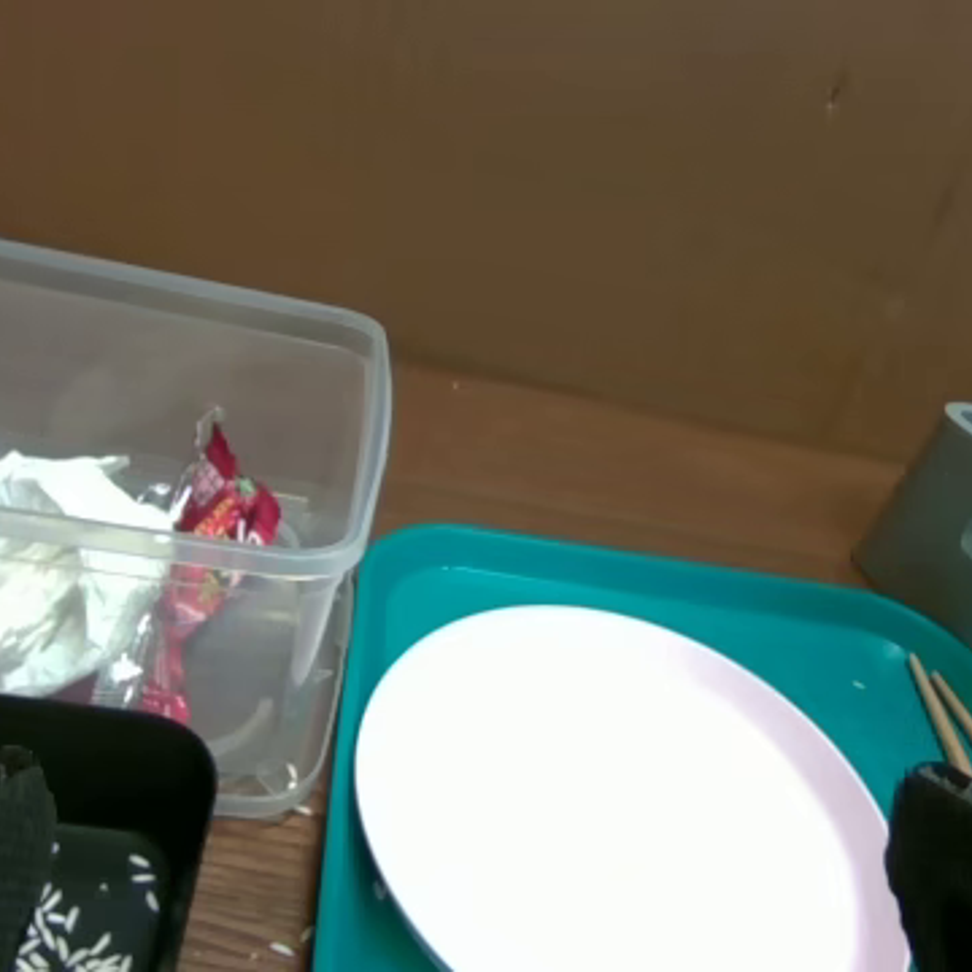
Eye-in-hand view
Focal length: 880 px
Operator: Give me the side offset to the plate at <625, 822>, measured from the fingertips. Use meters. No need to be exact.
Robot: right: 0.05
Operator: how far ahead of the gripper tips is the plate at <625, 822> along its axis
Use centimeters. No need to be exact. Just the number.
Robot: 15
